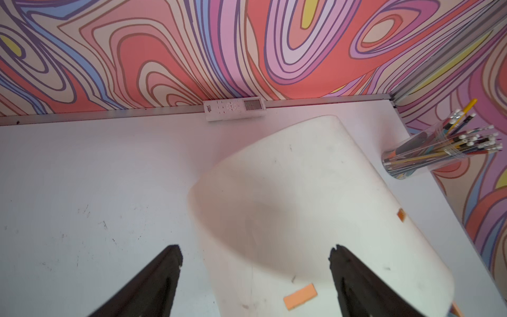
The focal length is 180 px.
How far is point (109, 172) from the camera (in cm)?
34.3
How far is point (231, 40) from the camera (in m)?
0.346
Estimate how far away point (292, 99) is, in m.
0.530
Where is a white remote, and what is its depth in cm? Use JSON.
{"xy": [234, 108], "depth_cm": 43.6}
